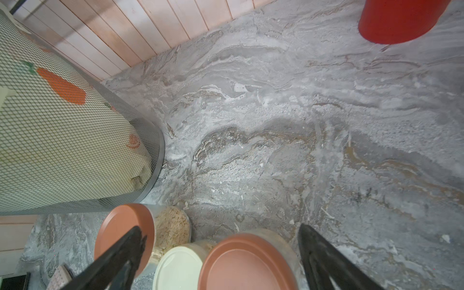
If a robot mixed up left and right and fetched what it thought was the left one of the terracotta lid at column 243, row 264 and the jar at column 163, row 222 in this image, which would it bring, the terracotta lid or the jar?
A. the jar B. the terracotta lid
B.
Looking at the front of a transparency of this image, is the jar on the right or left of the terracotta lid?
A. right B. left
B.
